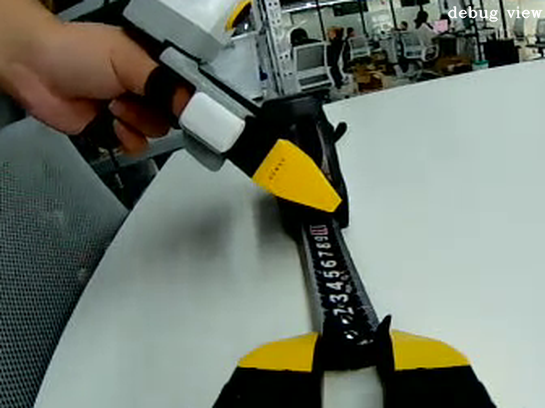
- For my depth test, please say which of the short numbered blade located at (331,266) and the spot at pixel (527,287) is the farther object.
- The short numbered blade located at (331,266) is more distant.
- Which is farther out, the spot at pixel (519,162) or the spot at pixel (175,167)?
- The spot at pixel (175,167) is farther.
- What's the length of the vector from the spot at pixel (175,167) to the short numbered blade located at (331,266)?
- Close to 0.400 meters.
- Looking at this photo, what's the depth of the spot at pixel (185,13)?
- It's roughly 0.178 meters from the lens.
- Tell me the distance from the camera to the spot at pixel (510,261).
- Maybe 0.135 meters.
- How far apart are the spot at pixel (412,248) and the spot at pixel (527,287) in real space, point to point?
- Roughly 0.068 meters.
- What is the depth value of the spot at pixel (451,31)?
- I'd say 4.318 meters.
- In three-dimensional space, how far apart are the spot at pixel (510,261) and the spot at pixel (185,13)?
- About 0.224 meters apart.
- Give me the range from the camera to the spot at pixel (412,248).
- About 0.173 meters from the camera.
